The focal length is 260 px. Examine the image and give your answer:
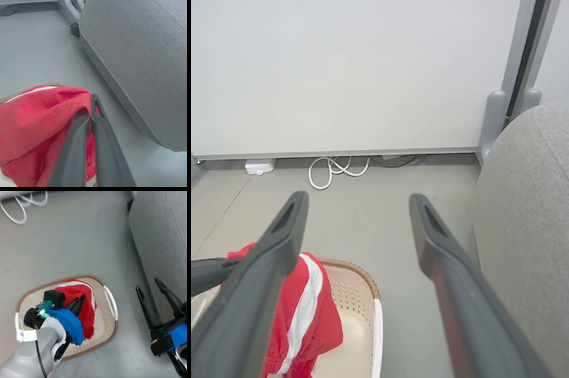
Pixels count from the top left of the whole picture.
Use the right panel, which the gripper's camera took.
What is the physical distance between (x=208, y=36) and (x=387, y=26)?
16.78 inches

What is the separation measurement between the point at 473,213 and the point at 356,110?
0.40 metres

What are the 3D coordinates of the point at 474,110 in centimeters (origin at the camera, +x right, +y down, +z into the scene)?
(24.1, -20.3, 67.1)

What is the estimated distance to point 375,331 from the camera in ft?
1.05

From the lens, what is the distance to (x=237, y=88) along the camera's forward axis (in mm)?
655

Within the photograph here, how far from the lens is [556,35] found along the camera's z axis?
0.54 m

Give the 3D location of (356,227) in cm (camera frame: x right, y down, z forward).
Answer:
(-6.2, 10.1, 66.6)

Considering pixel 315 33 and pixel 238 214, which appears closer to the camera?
pixel 315 33

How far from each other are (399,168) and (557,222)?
596 millimetres

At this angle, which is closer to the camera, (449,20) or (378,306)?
(378,306)

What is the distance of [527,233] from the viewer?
284 millimetres

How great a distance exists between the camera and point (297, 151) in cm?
79.4

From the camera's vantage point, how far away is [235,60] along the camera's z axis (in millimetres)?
605

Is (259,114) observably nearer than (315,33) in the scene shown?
No

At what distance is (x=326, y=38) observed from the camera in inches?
22.27

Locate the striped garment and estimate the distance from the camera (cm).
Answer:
(308, 309), 27.8 cm

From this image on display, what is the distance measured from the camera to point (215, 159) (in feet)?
2.75

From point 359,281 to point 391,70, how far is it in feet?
1.57
